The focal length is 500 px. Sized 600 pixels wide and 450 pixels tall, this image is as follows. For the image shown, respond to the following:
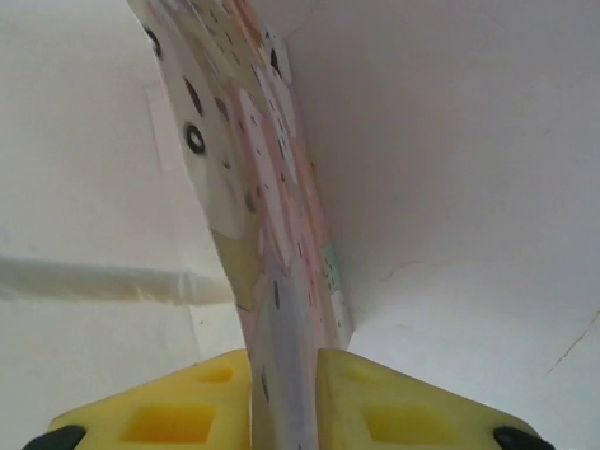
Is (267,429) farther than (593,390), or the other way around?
(593,390)

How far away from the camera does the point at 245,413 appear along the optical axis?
0.070 metres

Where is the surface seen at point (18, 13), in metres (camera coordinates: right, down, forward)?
(-0.149, -0.112, 0.251)

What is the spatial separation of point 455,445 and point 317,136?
28.5 centimetres

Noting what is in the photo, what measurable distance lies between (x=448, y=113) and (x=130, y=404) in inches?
10.84

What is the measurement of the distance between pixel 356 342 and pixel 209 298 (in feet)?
0.350

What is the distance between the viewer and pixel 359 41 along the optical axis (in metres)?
0.319

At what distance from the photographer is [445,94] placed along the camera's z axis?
30.3 centimetres

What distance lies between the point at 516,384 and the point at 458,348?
37 mm

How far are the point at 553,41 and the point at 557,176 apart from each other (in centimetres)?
7.6

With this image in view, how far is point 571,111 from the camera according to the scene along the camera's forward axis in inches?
11.00

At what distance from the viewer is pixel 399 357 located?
32.8 cm

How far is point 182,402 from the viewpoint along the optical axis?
73 millimetres

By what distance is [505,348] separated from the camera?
304 mm

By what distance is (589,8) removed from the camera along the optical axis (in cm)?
27.1

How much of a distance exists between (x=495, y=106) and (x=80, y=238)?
252 millimetres

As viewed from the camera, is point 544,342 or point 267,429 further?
point 544,342

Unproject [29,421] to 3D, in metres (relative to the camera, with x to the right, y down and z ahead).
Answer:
(-0.131, 0.095, 0.242)

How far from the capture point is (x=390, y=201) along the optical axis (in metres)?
0.321

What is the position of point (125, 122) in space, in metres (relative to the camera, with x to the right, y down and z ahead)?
(-0.115, -0.067, 0.322)

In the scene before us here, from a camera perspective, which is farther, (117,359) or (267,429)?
(117,359)
